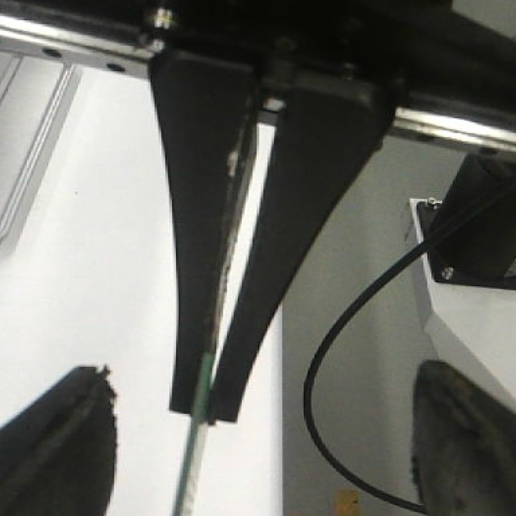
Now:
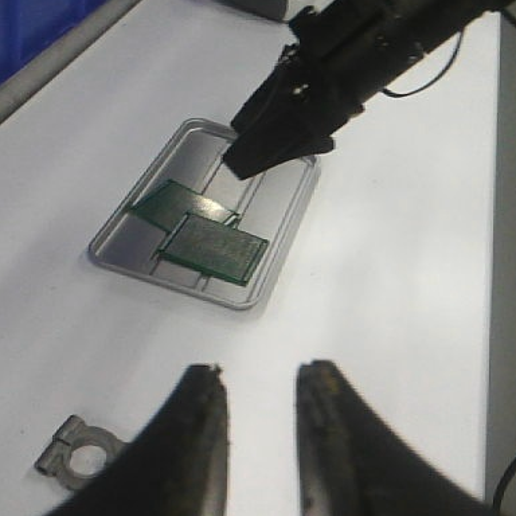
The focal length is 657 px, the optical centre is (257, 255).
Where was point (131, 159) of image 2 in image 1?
out of view
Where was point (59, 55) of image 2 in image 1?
out of view
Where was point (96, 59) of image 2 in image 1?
out of view
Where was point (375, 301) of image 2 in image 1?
[152, 213]
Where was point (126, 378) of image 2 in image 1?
out of view
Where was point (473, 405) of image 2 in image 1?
hidden
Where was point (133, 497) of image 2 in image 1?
on the gripper
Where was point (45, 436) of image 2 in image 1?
out of view
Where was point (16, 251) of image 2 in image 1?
out of view
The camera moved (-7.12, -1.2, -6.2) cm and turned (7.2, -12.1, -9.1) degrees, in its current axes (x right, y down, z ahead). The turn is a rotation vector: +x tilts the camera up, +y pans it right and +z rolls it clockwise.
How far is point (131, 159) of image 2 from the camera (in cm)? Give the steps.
Match in image 1: out of view, so can't triangulate
Depth ≈ 64.4 cm
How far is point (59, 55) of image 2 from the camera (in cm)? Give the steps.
Match in image 1: out of view, so can't triangulate
Depth ≈ 73.3 cm
